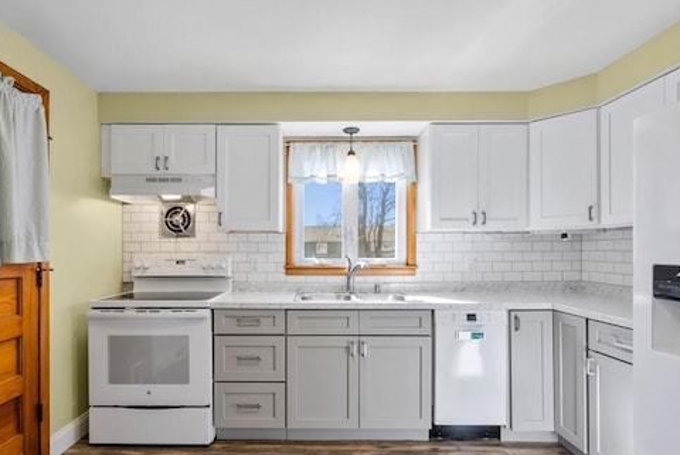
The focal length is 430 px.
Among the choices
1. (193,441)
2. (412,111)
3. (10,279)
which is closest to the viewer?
(10,279)

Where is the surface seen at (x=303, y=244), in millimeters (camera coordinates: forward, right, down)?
(3534, -308, 144)

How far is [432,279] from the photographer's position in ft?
11.4

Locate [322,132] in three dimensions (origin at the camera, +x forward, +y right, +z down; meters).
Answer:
(3.41, -0.15, -0.75)

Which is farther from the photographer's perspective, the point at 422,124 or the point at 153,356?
the point at 422,124

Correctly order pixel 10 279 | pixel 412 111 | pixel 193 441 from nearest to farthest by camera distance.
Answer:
pixel 10 279 → pixel 193 441 → pixel 412 111

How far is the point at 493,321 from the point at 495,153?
47.5 inches

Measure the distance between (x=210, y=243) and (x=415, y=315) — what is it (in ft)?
5.48

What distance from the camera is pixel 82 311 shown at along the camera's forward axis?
8.87ft

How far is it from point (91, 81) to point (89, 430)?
231 cm

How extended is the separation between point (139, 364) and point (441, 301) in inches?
79.1

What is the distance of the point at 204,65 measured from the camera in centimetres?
264

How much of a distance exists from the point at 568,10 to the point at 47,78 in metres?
2.85

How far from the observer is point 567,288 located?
347 centimetres

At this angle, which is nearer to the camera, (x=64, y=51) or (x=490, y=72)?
(x=64, y=51)

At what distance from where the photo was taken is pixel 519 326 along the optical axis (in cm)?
282

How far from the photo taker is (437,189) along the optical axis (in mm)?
3191

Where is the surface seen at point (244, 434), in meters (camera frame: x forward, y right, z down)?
(2.72, -0.63, 1.37)

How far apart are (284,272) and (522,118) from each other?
6.92ft

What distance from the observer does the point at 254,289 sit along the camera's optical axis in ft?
11.0

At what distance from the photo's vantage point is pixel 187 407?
261cm

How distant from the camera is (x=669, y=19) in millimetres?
2312

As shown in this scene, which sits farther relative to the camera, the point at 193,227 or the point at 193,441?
the point at 193,227
